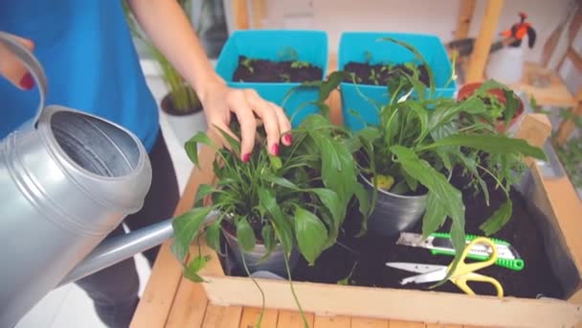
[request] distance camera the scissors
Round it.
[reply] 25 inches
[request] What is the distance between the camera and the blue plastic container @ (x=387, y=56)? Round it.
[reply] 39 inches
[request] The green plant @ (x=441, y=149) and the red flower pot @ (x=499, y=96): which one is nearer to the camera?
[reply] the green plant
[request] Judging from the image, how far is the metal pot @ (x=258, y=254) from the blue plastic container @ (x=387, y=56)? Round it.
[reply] 23 inches
